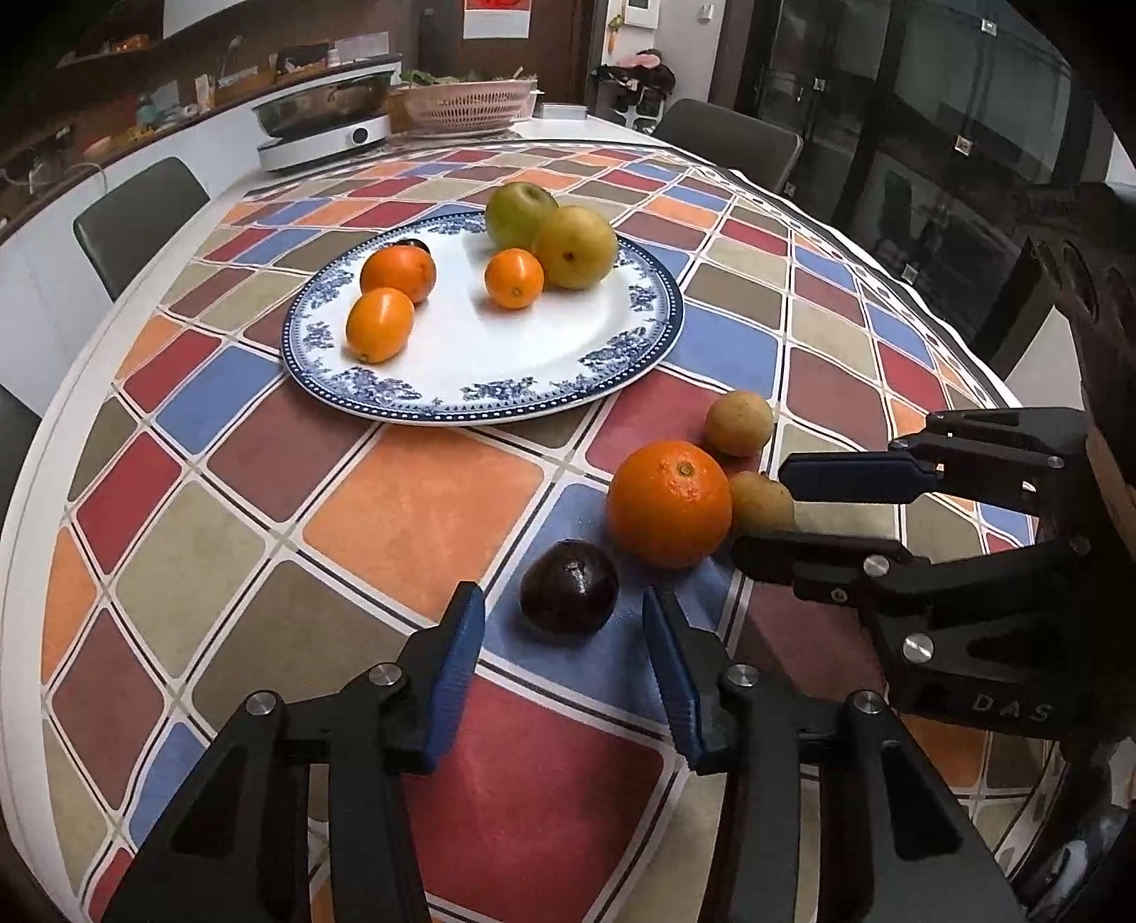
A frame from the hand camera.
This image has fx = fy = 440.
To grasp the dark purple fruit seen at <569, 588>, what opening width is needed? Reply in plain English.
In reality, the dark purple fruit seen at <569, 588> is 1.0 in wide.
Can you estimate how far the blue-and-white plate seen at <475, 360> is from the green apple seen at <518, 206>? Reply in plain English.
The green apple seen at <518, 206> and the blue-and-white plate seen at <475, 360> are 4.5 in apart.
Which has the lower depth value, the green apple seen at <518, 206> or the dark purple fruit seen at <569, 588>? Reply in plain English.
Looking at the green apple seen at <518, 206> and the dark purple fruit seen at <569, 588>, what sits nearer the lens is the dark purple fruit.
